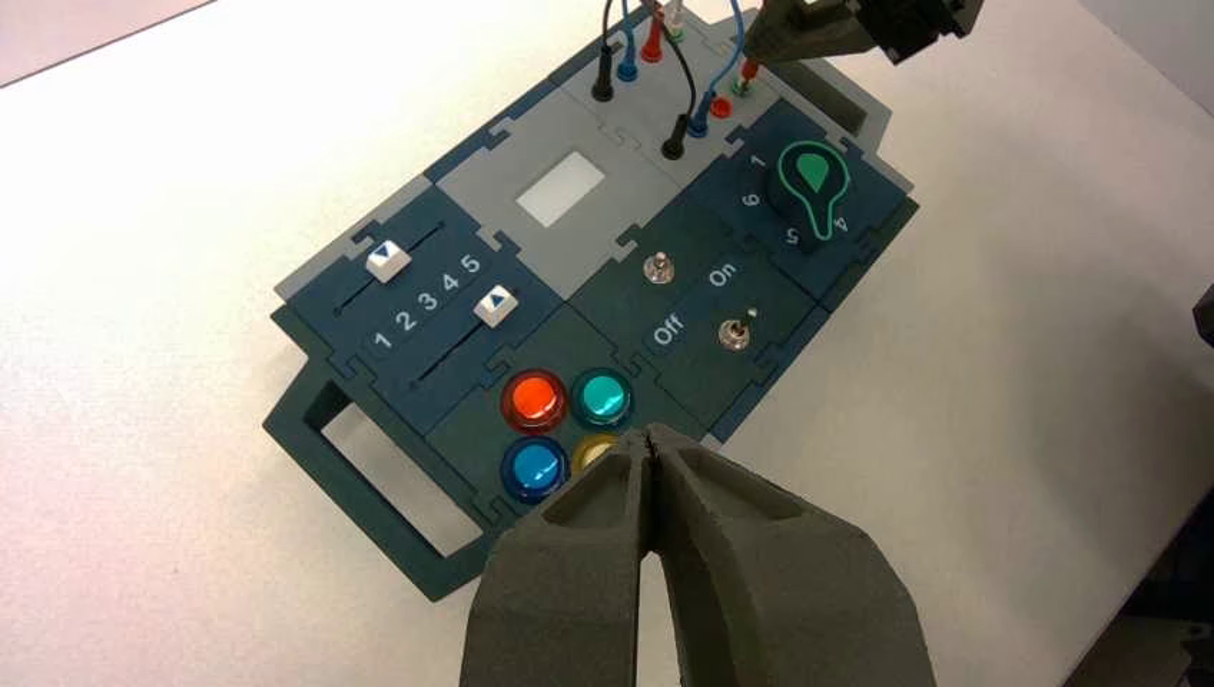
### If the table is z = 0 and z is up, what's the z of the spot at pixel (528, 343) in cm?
9 cm

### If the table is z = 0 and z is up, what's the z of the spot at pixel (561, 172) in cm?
9 cm

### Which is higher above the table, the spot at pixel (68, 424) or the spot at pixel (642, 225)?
The spot at pixel (642, 225)

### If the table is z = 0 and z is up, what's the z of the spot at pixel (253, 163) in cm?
0 cm

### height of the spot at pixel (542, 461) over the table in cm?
10 cm

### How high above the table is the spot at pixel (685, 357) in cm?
9 cm

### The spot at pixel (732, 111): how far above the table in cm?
9 cm

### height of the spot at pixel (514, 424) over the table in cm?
9 cm

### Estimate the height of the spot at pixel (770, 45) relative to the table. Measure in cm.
16 cm

